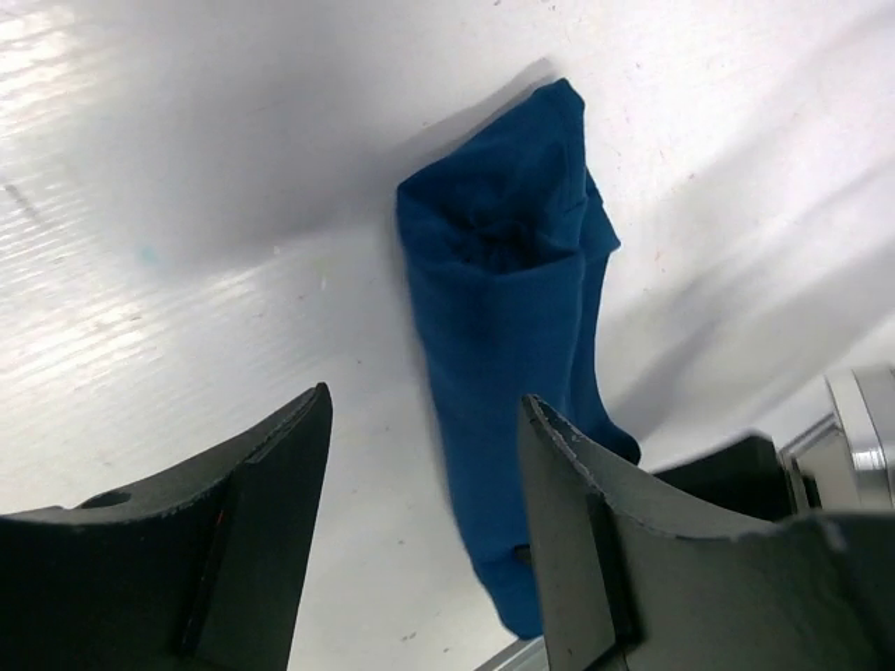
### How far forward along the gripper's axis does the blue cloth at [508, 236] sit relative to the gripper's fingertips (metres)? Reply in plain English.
To be level with the blue cloth at [508, 236], the gripper must still advance 0.090m.

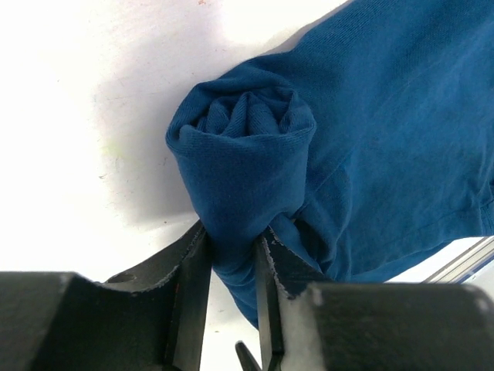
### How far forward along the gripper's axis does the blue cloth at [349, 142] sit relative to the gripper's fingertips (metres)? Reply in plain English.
To be level with the blue cloth at [349, 142], the gripper must still advance 0.039m.

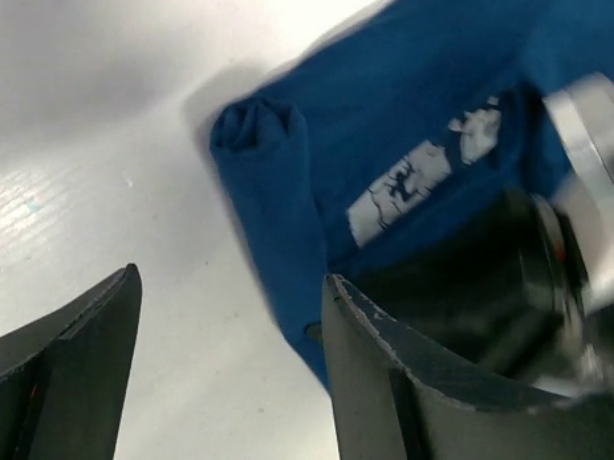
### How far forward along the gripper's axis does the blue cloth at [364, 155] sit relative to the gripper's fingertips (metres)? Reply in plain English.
To be level with the blue cloth at [364, 155], the gripper must still advance 0.124m.

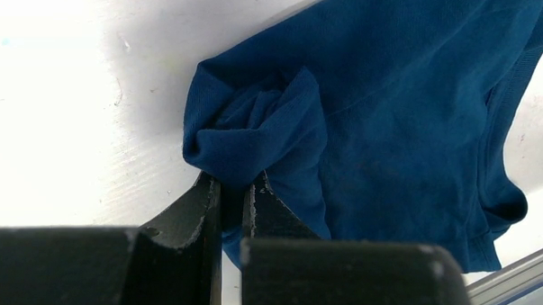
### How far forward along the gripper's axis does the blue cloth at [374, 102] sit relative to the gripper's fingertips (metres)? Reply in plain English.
To be level with the blue cloth at [374, 102], the gripper must still advance 0.041m.

